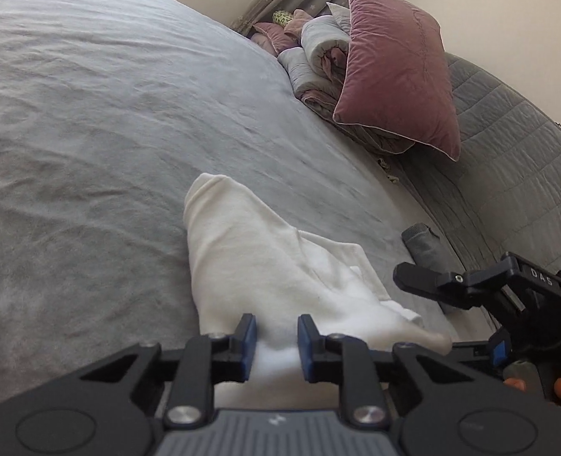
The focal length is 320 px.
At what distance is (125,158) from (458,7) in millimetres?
2010

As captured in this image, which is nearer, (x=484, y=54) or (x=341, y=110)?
(x=341, y=110)

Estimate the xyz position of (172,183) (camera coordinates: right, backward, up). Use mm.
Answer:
(-89, -251, 37)

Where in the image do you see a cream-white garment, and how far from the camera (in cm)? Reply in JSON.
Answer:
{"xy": [262, 262], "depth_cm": 17.2}

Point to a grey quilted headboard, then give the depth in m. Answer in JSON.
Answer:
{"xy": [534, 152], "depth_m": 0.810}

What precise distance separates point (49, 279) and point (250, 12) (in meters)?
2.299

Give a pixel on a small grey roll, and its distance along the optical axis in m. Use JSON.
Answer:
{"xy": [421, 241], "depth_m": 0.583}

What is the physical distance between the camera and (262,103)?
611 mm

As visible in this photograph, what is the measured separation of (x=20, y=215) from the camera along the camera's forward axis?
0.442ft

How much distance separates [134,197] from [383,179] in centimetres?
80.2

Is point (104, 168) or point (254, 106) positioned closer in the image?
point (104, 168)

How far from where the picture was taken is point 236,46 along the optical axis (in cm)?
94.7

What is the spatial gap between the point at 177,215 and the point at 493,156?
109.6 cm

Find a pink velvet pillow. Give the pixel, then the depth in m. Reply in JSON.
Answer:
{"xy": [394, 72], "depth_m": 0.777}

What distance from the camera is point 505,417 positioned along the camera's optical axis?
0.047 m

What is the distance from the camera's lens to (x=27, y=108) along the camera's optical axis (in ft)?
0.602

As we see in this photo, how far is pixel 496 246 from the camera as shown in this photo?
78.7cm

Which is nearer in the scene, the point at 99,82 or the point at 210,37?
the point at 99,82

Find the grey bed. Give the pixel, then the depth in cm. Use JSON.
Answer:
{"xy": [67, 127], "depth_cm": 20.7}

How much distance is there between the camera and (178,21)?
2.374 ft

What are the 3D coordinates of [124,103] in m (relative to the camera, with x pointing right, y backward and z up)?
(-0.162, -0.286, 0.133)

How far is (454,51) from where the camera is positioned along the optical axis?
4.151ft
